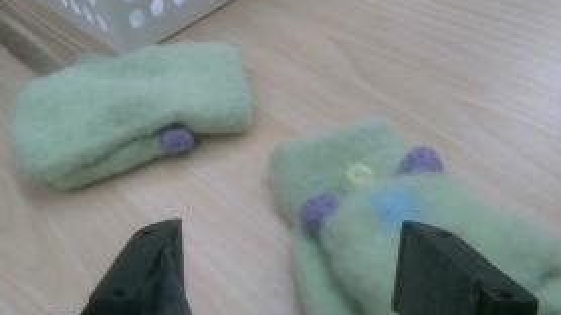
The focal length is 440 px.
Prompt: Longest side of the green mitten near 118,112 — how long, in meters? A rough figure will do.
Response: approximately 0.11 meters

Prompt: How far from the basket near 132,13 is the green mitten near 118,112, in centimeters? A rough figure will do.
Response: approximately 8 centimeters

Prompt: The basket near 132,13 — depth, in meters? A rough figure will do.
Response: approximately 0.24 meters

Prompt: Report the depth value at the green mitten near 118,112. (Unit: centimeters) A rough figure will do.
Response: approximately 20 centimeters

